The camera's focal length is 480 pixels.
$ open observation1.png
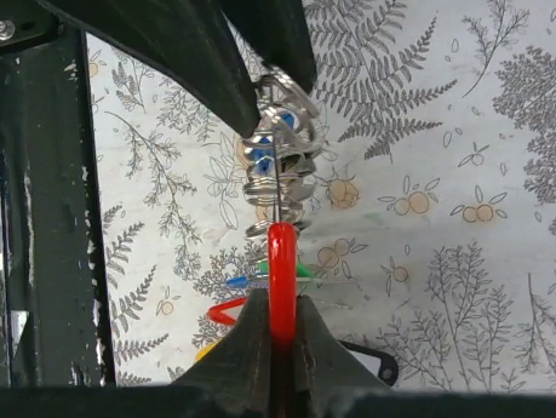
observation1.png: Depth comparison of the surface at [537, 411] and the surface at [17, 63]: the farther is the surface at [17, 63].
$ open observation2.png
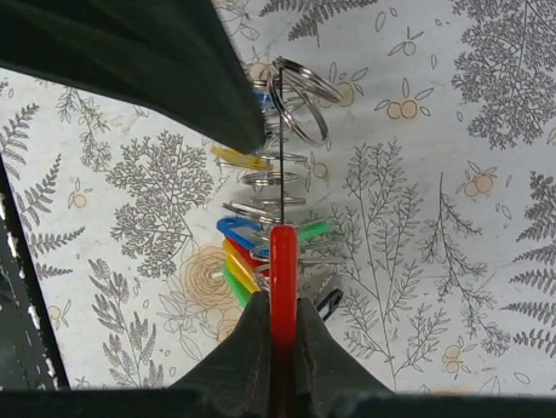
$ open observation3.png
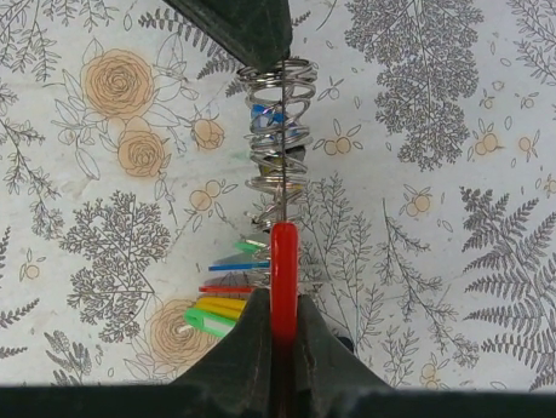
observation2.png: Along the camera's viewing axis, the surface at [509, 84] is 258 mm out.
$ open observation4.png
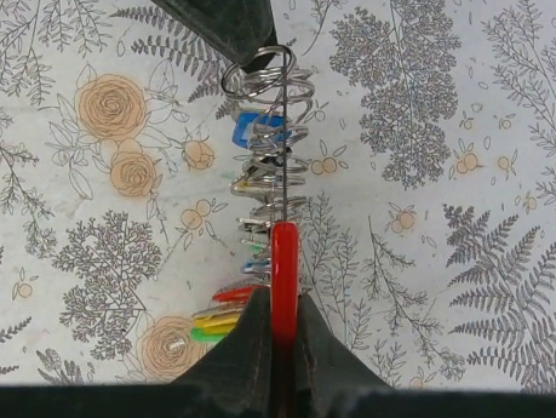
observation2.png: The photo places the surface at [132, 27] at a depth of 91 mm.
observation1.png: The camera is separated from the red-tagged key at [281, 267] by 103 mm.
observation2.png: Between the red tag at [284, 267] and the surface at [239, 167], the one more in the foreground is the red tag at [284, 267].
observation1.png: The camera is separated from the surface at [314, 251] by 276 mm.
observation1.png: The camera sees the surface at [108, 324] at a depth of 291 mm.
